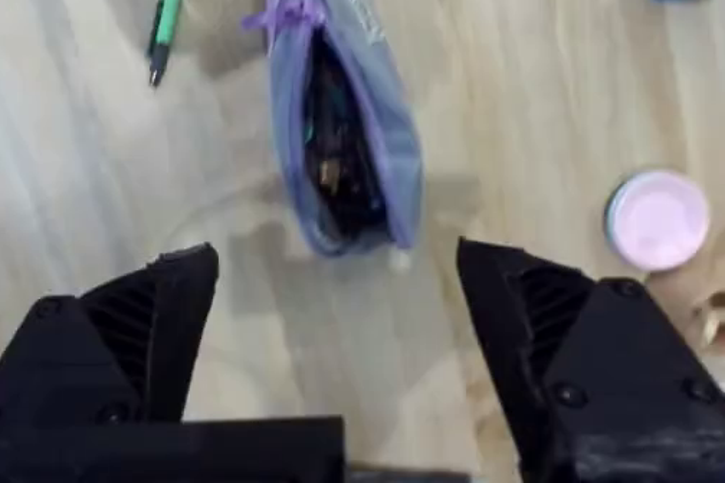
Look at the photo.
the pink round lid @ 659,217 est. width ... 8.3 centimetres.
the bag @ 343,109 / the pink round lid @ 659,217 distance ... 27.7 centimetres.
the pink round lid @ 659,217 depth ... 43.1 centimetres.
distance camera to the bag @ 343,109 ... 37.9 centimetres.
